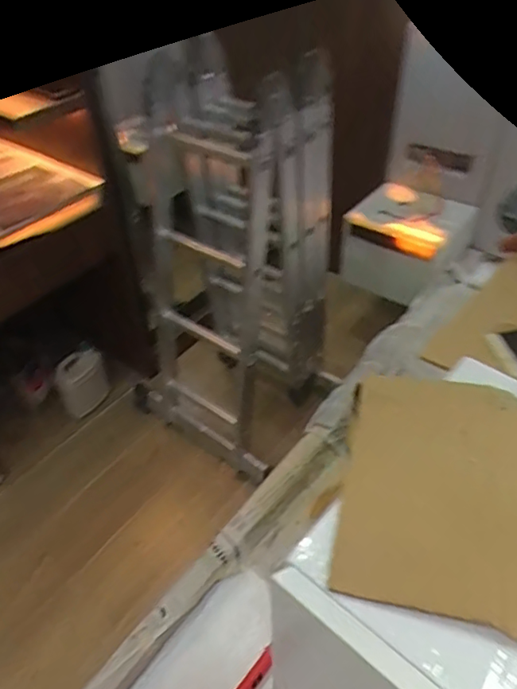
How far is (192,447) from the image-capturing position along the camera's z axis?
5.747 feet

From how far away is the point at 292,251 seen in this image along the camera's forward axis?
1.503 meters

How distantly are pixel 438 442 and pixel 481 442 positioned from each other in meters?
0.045

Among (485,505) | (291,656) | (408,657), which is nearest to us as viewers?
(408,657)

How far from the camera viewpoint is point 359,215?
6.286 ft

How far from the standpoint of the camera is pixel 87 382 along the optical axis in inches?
73.90

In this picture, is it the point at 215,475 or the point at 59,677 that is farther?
the point at 215,475

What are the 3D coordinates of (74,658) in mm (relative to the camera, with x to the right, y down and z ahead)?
(-457, 779, 1349)

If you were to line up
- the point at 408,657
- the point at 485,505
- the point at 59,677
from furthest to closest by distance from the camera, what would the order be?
the point at 59,677 → the point at 485,505 → the point at 408,657

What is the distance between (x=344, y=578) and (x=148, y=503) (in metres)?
1.305

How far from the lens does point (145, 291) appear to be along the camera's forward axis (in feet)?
6.395

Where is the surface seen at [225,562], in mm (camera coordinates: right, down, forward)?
(-68, 447, 1117)

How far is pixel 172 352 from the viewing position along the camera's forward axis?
1.903 meters

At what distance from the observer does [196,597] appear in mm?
1060

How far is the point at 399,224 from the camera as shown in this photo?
182.1cm

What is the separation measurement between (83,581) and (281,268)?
100.4 centimetres

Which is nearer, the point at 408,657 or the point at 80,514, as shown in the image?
the point at 408,657

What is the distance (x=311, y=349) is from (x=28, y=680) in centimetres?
120.2

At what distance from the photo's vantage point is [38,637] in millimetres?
1385

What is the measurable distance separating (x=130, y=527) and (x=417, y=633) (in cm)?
128.4

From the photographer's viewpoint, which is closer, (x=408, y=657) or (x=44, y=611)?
(x=408, y=657)

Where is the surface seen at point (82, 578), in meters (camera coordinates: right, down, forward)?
(-0.474, 0.630, 1.463)

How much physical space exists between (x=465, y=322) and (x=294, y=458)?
0.660 metres
